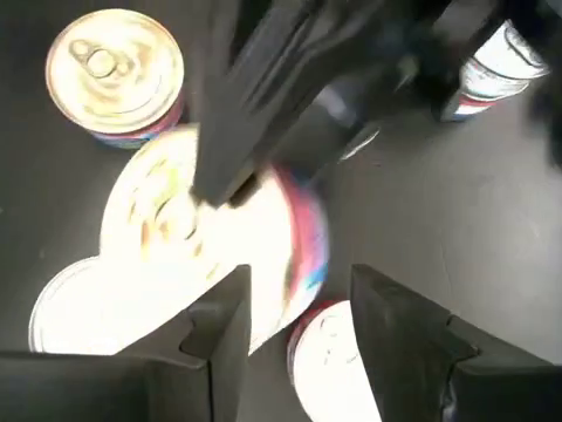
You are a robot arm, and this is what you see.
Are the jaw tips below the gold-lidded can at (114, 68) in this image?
yes
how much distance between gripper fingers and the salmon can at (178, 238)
1.8 in
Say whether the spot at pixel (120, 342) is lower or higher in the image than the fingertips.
lower
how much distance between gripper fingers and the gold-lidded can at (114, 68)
7.9 in
